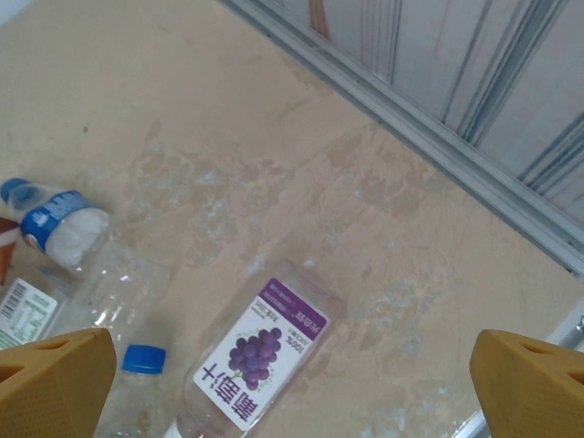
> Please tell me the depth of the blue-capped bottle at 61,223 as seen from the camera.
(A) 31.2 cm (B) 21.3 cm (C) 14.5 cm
A
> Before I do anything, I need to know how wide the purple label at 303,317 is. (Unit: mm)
17 mm.
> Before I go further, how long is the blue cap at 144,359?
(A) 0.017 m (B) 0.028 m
B
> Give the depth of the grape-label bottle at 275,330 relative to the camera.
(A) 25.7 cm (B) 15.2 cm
A
